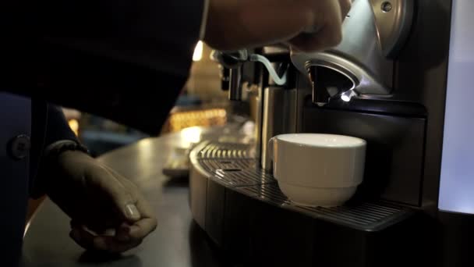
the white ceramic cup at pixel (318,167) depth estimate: 63.7 cm
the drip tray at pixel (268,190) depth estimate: 71.9 cm
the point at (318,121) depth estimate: 74.4 cm
